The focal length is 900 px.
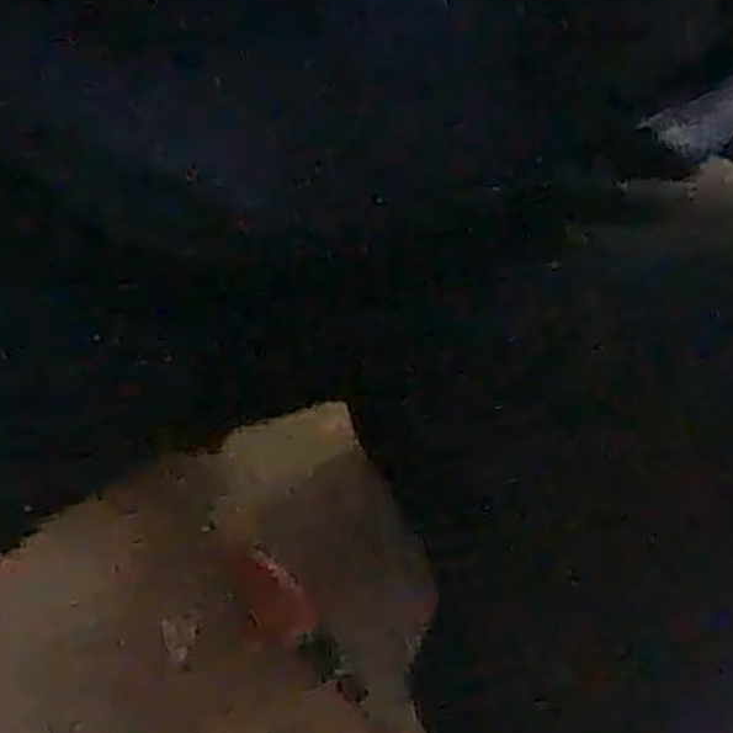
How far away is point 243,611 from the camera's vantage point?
581mm

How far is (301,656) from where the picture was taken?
0.578 metres

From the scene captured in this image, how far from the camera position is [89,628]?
561mm

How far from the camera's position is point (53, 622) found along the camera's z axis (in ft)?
1.801

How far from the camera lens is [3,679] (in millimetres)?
531

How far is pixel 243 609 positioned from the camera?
58.1 cm

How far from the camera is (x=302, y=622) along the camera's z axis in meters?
0.578

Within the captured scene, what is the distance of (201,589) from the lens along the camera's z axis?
58.1cm

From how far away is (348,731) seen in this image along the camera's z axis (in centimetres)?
57.3
